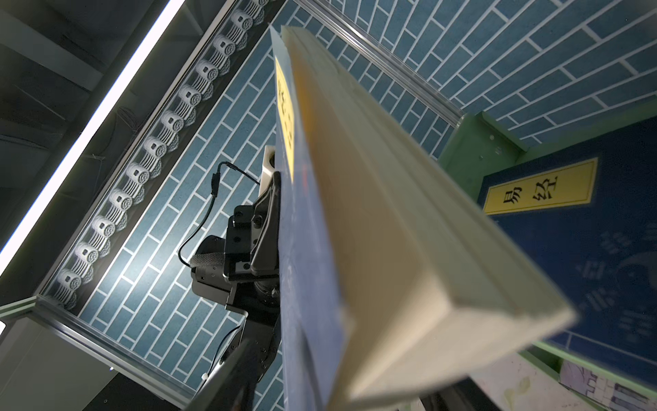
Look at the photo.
Which is nearer to us in this shot, pixel [551, 202] or pixel [487, 181]? Pixel [551, 202] is closest.
Which is nearer to us in this shot, pixel [560, 28] or pixel [549, 123]? Pixel [560, 28] is closest.
Which is nearer to us in this shot, pixel [460, 382] or pixel [335, 27]? Pixel [460, 382] is closest.
Length of the straight line joining pixel [549, 123] and pixel [551, 202], in millimetres? About 527 mm apart.
